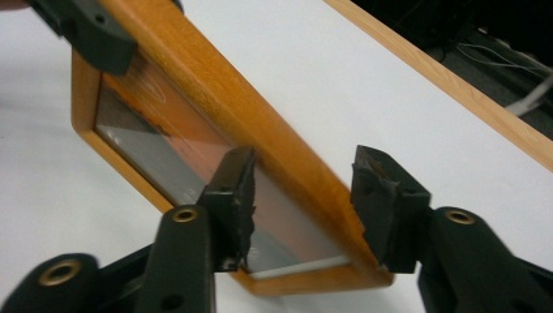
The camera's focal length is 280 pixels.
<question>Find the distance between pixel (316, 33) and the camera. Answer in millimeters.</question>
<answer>433 millimeters</answer>
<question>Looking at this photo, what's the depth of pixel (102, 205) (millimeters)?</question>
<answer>231 millimeters</answer>
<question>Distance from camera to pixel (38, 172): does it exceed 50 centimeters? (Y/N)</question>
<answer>N</answer>
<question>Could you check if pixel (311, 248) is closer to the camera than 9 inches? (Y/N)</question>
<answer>Y</answer>
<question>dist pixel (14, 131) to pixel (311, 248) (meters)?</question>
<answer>0.301 meters</answer>
